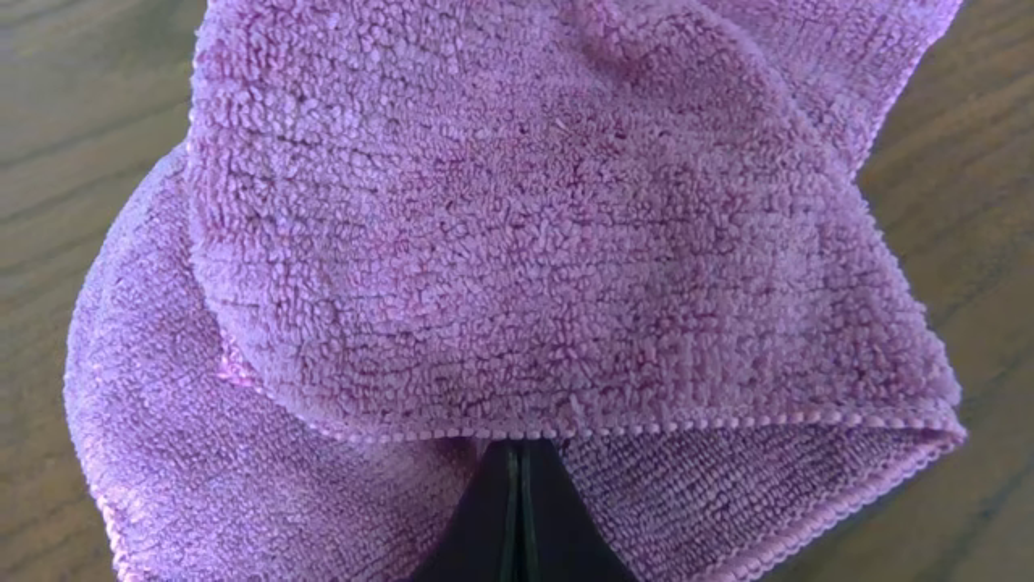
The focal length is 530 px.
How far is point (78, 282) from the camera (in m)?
0.133
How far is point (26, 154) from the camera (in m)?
0.154
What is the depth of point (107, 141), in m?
0.151
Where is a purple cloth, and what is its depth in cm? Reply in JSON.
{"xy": [501, 227], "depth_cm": 10.0}
